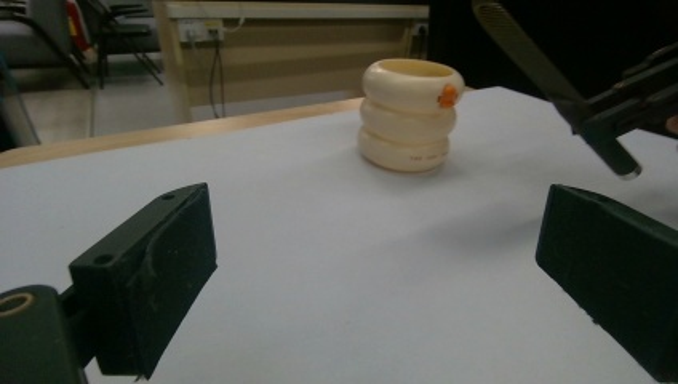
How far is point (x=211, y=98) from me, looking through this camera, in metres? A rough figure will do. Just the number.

1.53

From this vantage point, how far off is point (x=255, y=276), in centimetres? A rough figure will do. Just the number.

24

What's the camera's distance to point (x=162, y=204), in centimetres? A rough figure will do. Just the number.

8

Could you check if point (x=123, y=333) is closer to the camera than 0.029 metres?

no

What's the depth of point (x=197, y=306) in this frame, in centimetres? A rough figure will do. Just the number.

21

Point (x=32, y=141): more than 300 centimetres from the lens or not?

no

